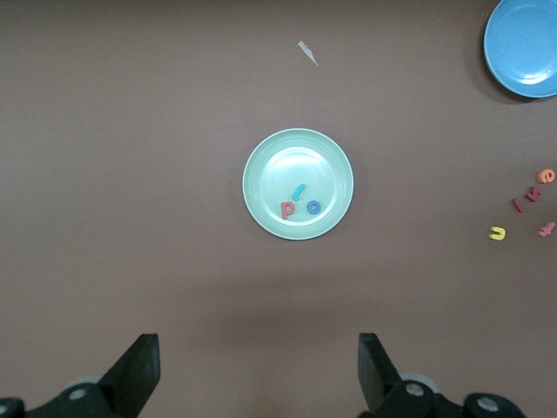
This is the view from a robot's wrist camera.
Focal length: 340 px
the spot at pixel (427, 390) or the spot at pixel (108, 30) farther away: spot at pixel (108, 30)
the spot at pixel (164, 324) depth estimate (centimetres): 64.1
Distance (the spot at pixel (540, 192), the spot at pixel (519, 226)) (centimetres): 7.4
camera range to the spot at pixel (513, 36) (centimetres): 60.9
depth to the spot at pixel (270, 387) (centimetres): 65.2
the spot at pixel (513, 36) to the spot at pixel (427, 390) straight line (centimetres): 73.5
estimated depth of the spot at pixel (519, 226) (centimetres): 63.9
